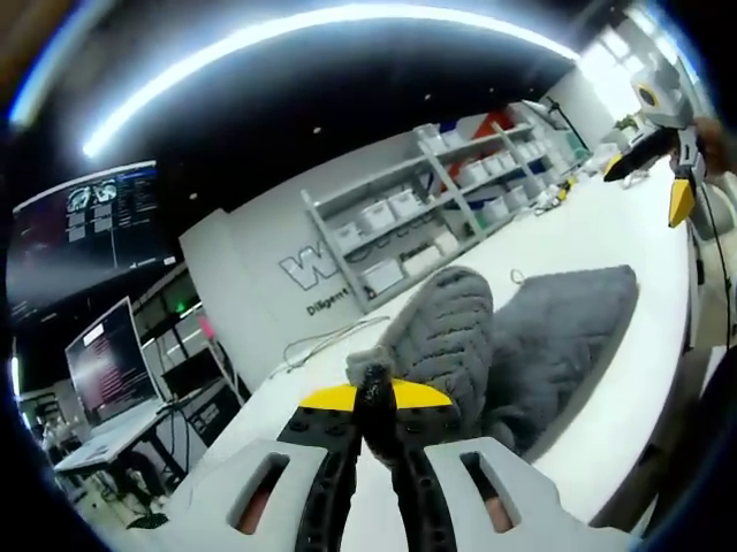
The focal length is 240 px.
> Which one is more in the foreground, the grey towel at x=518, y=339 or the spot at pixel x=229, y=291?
grey towel at x=518, y=339
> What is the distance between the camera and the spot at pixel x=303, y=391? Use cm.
51
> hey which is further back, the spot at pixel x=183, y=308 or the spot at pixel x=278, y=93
spot at pixel x=183, y=308
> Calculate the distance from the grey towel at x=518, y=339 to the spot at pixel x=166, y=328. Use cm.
400
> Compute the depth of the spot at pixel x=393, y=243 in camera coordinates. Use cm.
305
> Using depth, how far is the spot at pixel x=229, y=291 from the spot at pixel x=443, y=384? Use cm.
281
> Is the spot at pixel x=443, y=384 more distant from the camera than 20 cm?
no
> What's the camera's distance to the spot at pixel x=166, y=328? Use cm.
257
